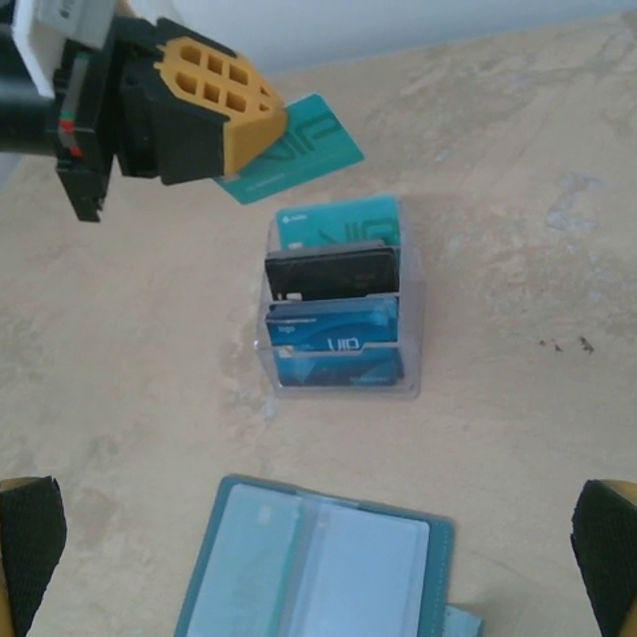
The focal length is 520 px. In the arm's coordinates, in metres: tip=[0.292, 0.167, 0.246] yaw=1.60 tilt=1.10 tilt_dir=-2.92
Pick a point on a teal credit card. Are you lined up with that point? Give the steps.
Teal credit card: at (316, 146)
Where the gripper would land, going straight down: (479, 612)
Offset right in the picture ~ -0.030 m
Offset up in the picture ~ 0.205 m
Picture right, in the arm's axes = (cos(yaw), sin(yaw)) = (cos(1.60), sin(1.60)) = (-0.029, 1.000)
Picture up, in the arm's axes = (-sin(yaw), cos(yaw)) = (-1.000, -0.029)
Move = offset right * picture right + offset up * picture up = -0.030 * (-0.029, 1.000) + 0.205 * (-1.000, -0.029) = (-0.204, -0.036) m
Goal = tip + move = (0.292, 0.167) + (-0.204, -0.036) = (0.088, 0.131) m
Length of the move = sqrt((-0.204)**2 + (-0.036)**2) = 0.207 m
Lined up (within 0.02 m)? 0.207 >= 0.02, so no
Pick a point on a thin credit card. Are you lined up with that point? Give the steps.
Thin credit card: at (372, 218)
Where the gripper would land, going straight down: (479, 612)
Offset right in the picture ~ -0.023 m
Offset up in the picture ~ 0.230 m
Picture right, in the arm's axes = (cos(yaw), sin(yaw)) = (cos(1.60), sin(1.60)) = (-0.029, 1.000)
Picture up, in the arm's axes = (-sin(yaw), cos(yaw)) = (-1.000, -0.029)
Move = offset right * picture right + offset up * picture up = -0.023 * (-0.029, 1.000) + 0.230 * (-1.000, -0.029) = (-0.229, -0.030) m
Goal = tip + move = (0.292, 0.167) + (-0.229, -0.030) = (0.063, 0.137) m
Length of the move = sqrt((-0.229)**2 + (-0.030)**2) = 0.231 m
Lined up (within 0.02 m)? 0.231 >= 0.02, so no
